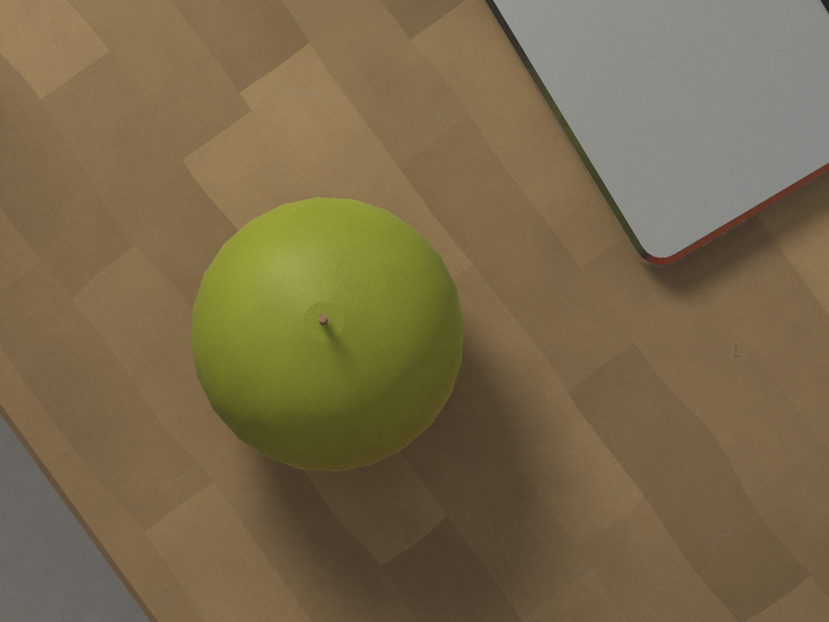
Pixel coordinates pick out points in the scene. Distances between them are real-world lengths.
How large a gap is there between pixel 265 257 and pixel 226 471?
9.3 cm

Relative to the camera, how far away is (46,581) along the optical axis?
200.2 cm

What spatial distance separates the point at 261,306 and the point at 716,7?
0.184 m

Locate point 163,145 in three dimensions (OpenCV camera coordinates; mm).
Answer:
(-80, -53, 1077)

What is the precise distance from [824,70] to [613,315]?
10.2 cm

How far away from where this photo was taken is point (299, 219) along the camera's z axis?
1011mm

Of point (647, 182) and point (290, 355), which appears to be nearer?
point (290, 355)

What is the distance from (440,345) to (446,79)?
0.110 m

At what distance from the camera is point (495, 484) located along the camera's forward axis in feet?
3.495

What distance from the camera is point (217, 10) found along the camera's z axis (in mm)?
1082

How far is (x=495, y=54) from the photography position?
108.0cm

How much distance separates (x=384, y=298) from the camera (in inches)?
39.27

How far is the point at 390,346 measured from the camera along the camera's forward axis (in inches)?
39.25

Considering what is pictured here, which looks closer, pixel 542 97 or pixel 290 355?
pixel 290 355

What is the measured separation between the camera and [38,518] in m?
2.006

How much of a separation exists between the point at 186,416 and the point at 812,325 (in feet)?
0.656

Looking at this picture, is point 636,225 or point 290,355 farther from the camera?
point 636,225

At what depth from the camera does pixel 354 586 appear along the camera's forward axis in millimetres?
1062

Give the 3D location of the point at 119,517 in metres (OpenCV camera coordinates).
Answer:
(-0.093, 0.065, 1.065)

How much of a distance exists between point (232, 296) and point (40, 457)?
0.338ft

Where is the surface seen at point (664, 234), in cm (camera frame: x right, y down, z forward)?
(7.8, -2.4, 106.1)
